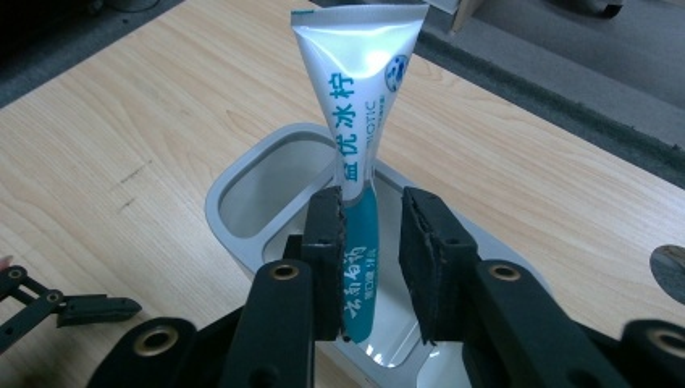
Where in the image do you see a grey holder, and how far from the camera (in millimetres)? Answer 'not visible' if you can't see it. (243, 210), 181 mm
is the surface at (661, 20) nearer to camera compared to the surface at (551, 120)
Return a boolean. False
How far off is the surface at (83, 219) from whoever took this picture (millimetres)? Digits only. 268
is there a toothpaste tube here
Return a boolean. True
